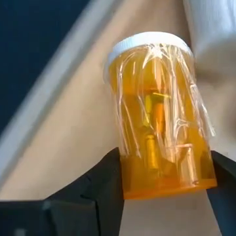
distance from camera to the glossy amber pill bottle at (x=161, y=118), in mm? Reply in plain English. In camera coordinates, the glossy amber pill bottle at (x=161, y=118) has a depth of 81 millimetres.
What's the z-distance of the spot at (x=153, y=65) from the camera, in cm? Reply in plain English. From where the picture was taken, the spot at (x=153, y=65) is about 9 centimetres away.
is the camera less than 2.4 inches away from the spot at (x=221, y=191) no
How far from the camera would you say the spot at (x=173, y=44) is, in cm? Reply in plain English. The camera sees the spot at (x=173, y=44) at a depth of 9 centimetres.
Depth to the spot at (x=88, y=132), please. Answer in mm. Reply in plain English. Seen from the camera, the spot at (x=88, y=132) lies at a depth of 140 millimetres.
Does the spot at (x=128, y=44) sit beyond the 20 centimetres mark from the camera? no
